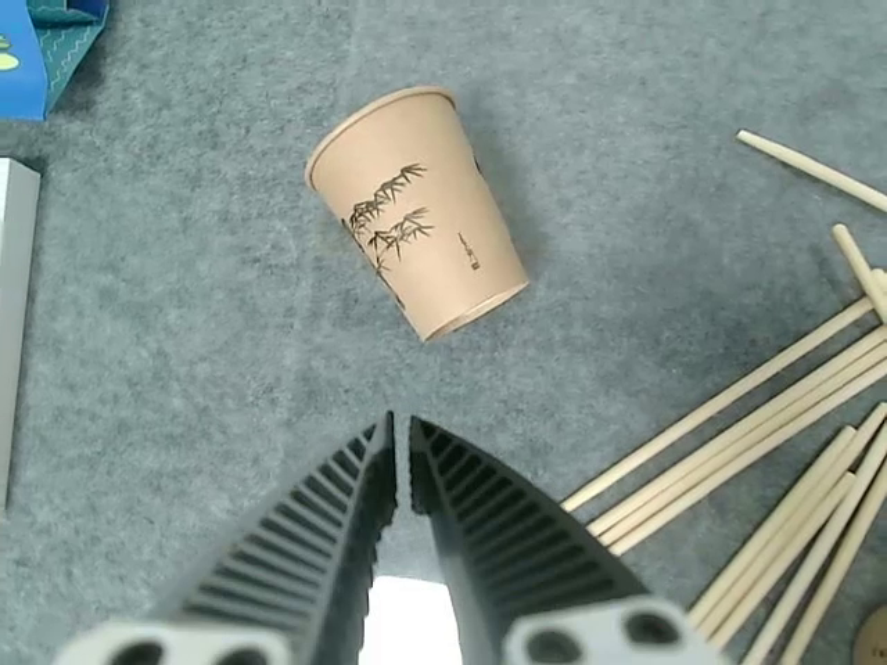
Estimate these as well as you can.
**Question:** What would you say the width of the paper cup is?
**Answer:** It measures about 5.8 cm.

**Question:** I'm curious how long the paper cup is.
**Answer:** Best guess, 10.7 cm.

**Question:** What's the camera depth reading for the paper cup?
**Answer:** It's roughly 24.4 cm from the lens.

**Question:** Give me the range from the camera to the blue box.
**Answer:** It's 31.1 cm away.

